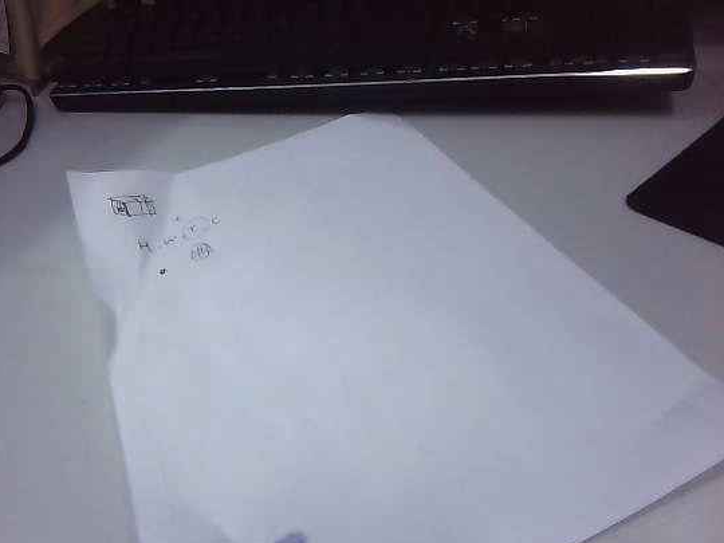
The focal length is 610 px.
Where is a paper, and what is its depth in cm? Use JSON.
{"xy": [361, 362], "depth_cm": 25.5}
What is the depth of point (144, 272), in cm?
31.7
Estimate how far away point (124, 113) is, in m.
0.454
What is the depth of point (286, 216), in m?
0.335
